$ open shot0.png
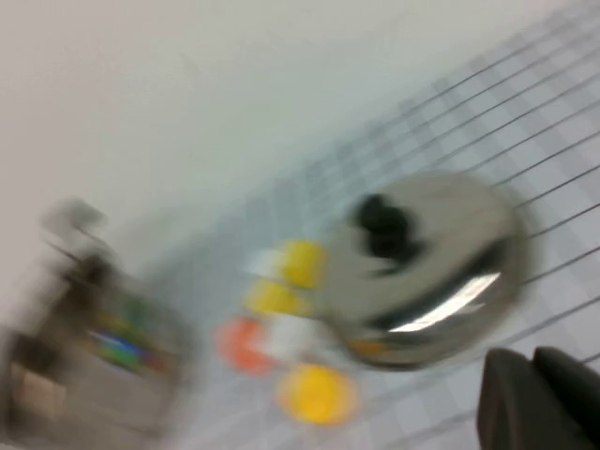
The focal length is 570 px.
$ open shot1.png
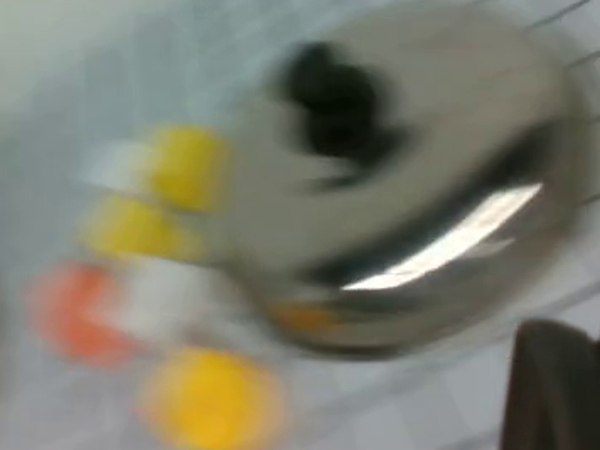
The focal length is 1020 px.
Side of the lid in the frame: right.
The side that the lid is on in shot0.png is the right.
